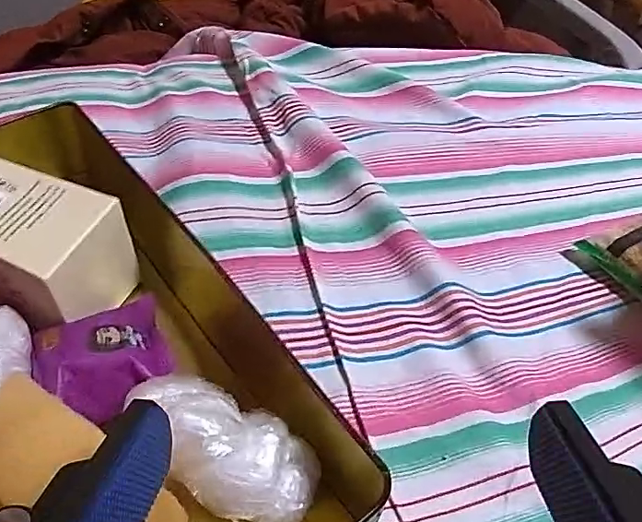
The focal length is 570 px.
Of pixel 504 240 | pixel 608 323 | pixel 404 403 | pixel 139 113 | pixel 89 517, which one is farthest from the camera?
pixel 139 113

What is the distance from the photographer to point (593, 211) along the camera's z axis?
363mm

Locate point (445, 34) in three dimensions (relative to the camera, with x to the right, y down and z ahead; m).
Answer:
(0.129, -0.238, 0.553)

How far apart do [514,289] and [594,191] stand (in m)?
0.144

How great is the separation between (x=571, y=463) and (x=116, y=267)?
0.207m

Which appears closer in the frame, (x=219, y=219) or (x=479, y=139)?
(x=219, y=219)

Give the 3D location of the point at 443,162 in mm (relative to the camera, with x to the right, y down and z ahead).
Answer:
(83, -67, 376)

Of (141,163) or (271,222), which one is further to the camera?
(141,163)

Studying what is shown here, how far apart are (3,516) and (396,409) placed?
0.592 feet

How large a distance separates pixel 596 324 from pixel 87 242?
0.847ft

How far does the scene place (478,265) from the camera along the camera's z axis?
30.9cm

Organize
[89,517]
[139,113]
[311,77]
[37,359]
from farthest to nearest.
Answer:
1. [311,77]
2. [139,113]
3. [37,359]
4. [89,517]

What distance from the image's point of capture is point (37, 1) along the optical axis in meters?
0.817

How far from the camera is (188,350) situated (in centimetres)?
24.5

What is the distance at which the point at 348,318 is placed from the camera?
0.268m

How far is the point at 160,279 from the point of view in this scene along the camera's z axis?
0.272 meters

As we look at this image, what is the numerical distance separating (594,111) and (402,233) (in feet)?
0.990

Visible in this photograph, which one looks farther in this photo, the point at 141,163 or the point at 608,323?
the point at 141,163

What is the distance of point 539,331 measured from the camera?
275 mm

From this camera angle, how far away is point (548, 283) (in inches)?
11.97

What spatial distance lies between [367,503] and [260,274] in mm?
137

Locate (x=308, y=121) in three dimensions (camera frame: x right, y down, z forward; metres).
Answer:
(-0.009, -0.091, 0.363)

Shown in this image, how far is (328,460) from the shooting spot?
186 millimetres
